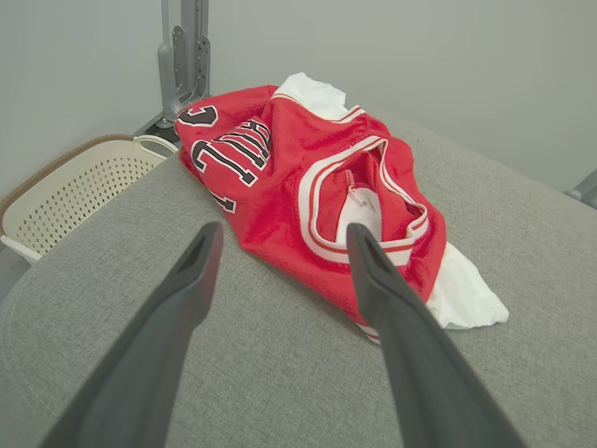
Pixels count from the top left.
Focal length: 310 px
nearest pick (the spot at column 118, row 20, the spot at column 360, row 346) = the spot at column 360, row 346
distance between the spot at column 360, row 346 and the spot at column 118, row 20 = 608 mm
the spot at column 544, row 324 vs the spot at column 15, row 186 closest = the spot at column 544, row 324
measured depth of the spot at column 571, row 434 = 199 mm
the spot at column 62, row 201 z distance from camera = 477 mm
